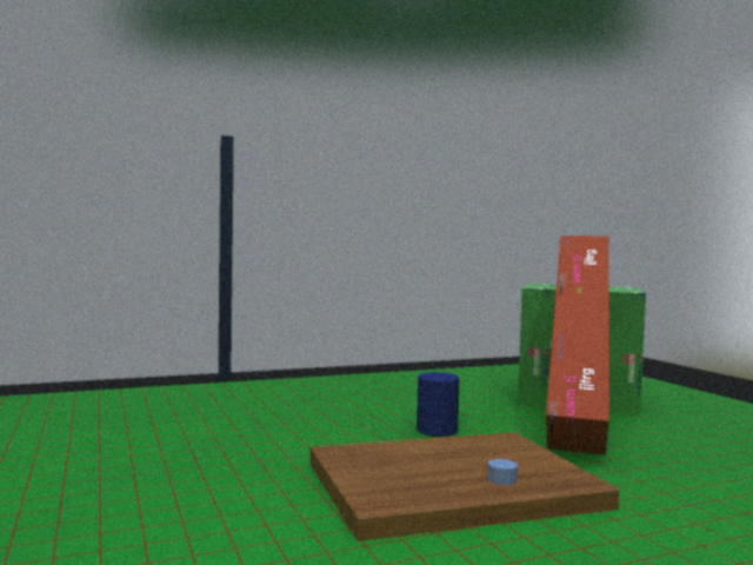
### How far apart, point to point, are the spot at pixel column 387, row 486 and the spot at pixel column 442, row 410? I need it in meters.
0.147 metres

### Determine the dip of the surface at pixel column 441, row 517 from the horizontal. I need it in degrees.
90 deg

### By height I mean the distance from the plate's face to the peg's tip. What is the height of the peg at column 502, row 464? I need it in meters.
0.010 metres

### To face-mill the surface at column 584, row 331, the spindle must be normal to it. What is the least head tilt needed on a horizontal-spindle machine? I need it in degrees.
49 deg

